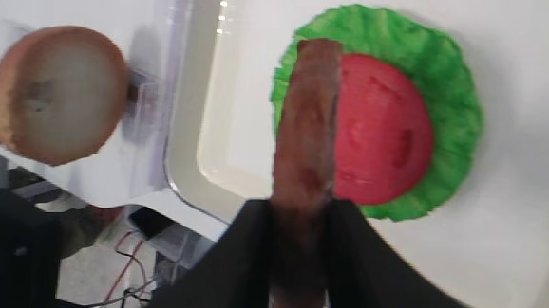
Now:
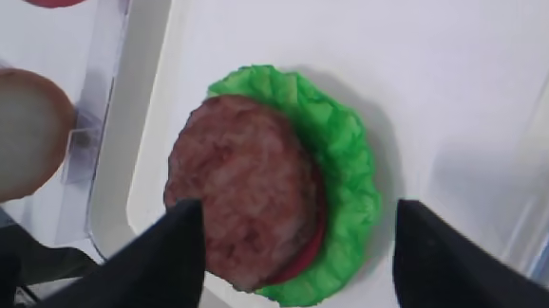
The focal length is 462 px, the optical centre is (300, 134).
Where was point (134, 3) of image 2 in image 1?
out of view
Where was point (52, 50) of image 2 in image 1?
[90, 9]
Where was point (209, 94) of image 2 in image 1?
[296, 38]
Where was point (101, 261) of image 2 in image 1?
[164, 213]
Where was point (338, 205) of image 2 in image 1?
[440, 122]
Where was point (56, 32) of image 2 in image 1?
out of view
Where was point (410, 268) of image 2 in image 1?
on the gripper
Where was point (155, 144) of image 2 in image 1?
[221, 93]
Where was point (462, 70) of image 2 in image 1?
out of view
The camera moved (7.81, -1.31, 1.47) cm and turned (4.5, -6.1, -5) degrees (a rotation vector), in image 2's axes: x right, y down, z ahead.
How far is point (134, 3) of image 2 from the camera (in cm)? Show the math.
Match in image 1: out of view, so can't triangulate
Estimated depth ≈ 27.5 cm
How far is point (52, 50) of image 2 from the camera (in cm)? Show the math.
Match in image 1: (90, 9)
Lens distortion: small
With the camera's turn undone = (90, 9) rotated by (-4.5, 6.1, 5) degrees = (159, 37)
Shift in x = 159 − 52 = 107 px
Pixels from centre = 159 − 300 = -141 px
Depth = (focal length × move right − pixels from centre × move ahead) / shift = (462 × 7.81 − (-141) × 1.47) / 107 = (3608.22 − (-207.27)) / 107 = 3815.49 / 107 = 35.7 cm
